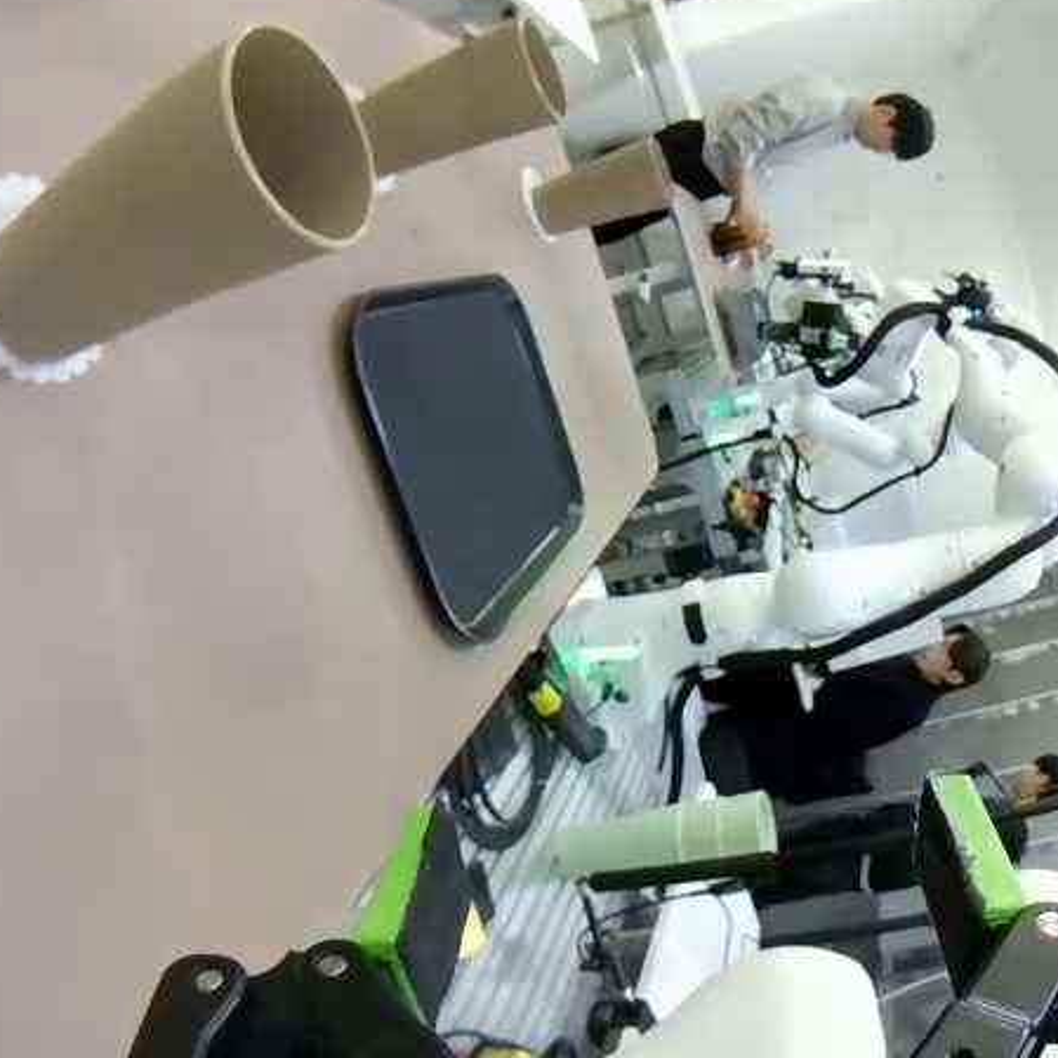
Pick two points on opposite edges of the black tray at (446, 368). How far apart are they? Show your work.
True size ~ 26.4 cm
Edge pixels: (416, 285), (522, 597)
Apparent size = sqrt((522 - 416)**2 + (597 - 285)**2) = 330 px
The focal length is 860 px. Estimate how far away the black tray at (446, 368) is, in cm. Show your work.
Depth = focal length * true size / apparent size = 860 * 26.4 / 330 = 68.8 cm
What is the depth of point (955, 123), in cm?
481.2
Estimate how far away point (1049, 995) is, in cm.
7.3
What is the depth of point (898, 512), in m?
2.65
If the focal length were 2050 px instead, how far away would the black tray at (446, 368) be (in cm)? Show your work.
Depth = focal length * true size / apparent size = 2050 * 26.4 / 330 = 164.0 cm
